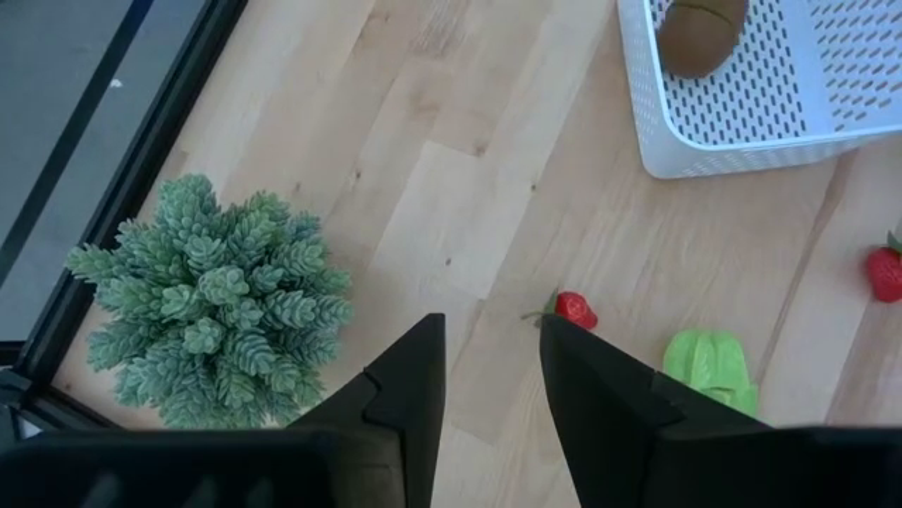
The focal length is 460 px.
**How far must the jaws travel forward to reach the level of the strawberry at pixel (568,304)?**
0.179 m.

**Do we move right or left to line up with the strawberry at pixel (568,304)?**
Right.

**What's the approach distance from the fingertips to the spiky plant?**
0.107 m.

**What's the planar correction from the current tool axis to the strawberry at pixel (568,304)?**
Right: 0.065 m, then down: 0.077 m.

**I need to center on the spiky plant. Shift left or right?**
Left.

